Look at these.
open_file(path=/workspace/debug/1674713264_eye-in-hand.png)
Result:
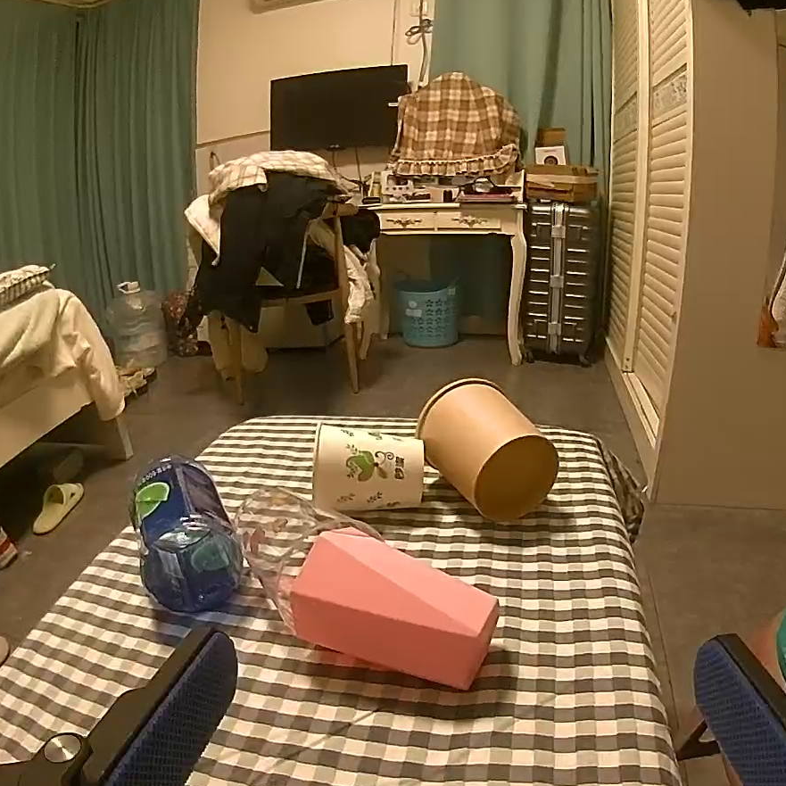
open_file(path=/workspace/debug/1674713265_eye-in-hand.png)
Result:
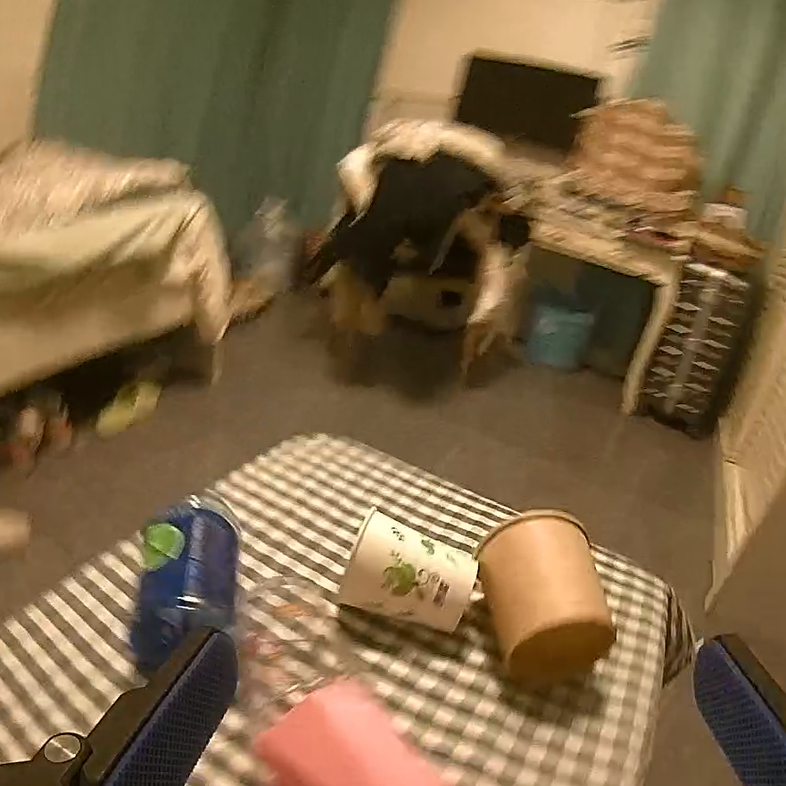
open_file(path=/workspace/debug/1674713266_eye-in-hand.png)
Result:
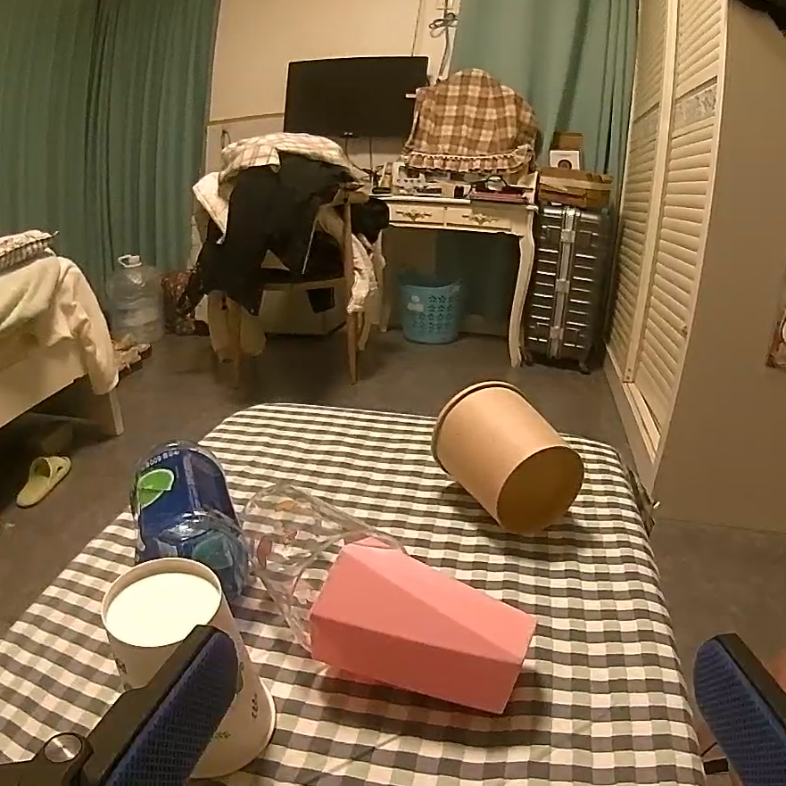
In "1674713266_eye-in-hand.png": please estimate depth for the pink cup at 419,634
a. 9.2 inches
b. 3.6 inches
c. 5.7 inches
a

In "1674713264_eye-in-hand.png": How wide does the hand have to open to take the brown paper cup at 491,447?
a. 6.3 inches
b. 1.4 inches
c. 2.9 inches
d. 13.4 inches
c

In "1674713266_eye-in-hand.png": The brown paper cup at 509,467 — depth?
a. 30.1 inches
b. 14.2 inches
b

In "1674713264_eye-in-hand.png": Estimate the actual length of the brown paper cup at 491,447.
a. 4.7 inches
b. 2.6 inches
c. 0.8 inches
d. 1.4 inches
a

